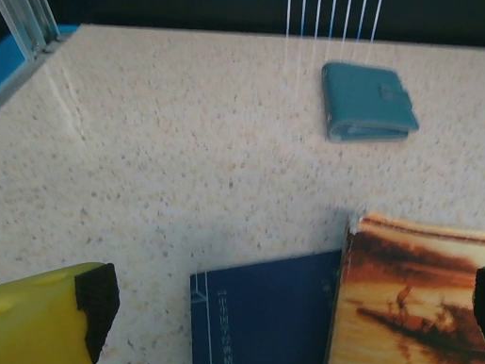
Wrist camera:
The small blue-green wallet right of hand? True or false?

True

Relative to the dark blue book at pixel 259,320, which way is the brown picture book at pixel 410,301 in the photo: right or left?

right

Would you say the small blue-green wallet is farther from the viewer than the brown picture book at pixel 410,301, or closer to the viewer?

farther

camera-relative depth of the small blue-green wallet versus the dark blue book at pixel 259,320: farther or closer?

farther

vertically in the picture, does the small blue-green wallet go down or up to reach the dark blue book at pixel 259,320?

down

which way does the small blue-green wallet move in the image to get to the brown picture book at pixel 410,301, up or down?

down

